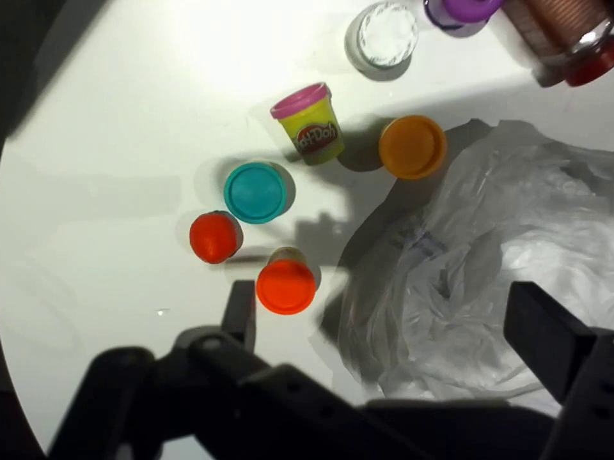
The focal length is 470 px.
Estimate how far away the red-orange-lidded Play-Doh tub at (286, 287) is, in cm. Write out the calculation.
Physical size ≈ 4.7 cm
Edge pixels: (264, 267), (313, 299)
Size in the image = √((313 − 264)² + (299 − 267)²) = 59 px
Depth = focal length × physical size ÷ size in the image = 470 × 4.7 ÷ 59 = 37.4 cm
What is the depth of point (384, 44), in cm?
33.1
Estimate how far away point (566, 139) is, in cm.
41.3
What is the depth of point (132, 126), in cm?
42.0
